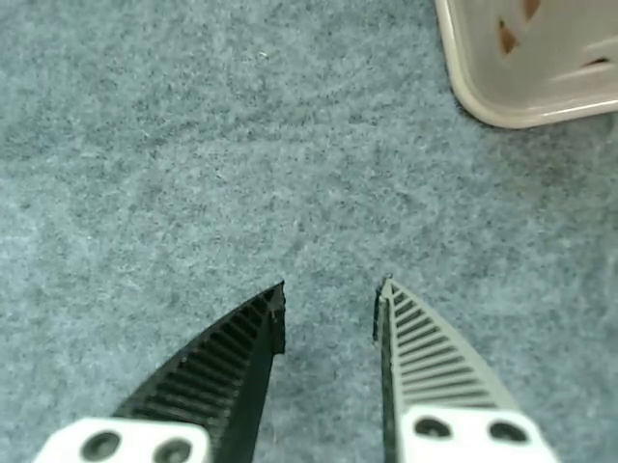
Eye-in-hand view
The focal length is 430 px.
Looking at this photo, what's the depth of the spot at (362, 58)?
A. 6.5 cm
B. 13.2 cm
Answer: B. 13.2 cm
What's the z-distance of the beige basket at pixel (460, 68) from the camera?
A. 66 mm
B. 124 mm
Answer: B. 124 mm
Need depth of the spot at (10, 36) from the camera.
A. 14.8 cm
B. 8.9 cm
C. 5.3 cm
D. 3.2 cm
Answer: A. 14.8 cm
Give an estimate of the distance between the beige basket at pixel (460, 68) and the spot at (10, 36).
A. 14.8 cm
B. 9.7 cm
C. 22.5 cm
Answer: A. 14.8 cm
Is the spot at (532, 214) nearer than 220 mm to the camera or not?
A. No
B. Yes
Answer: B. Yes
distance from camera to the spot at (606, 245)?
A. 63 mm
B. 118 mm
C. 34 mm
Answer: B. 118 mm
